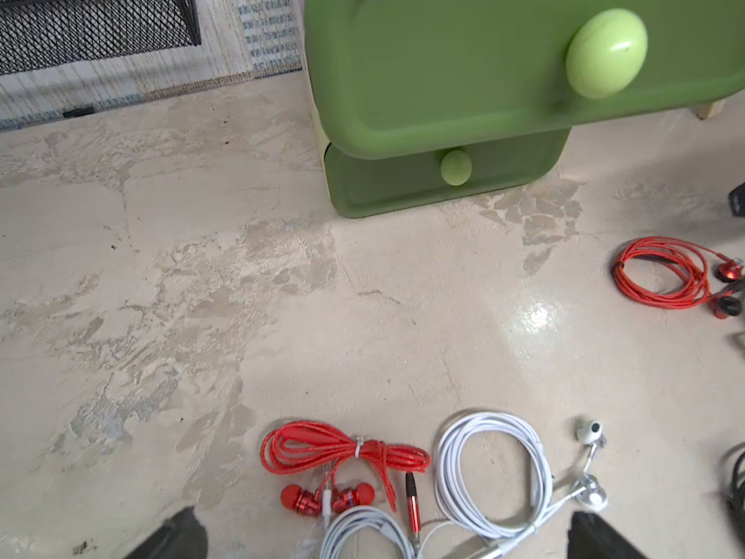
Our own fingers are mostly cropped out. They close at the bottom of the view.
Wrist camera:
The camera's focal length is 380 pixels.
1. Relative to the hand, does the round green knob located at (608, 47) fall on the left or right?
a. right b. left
a.
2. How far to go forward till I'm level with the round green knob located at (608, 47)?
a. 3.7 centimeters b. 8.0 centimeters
b.
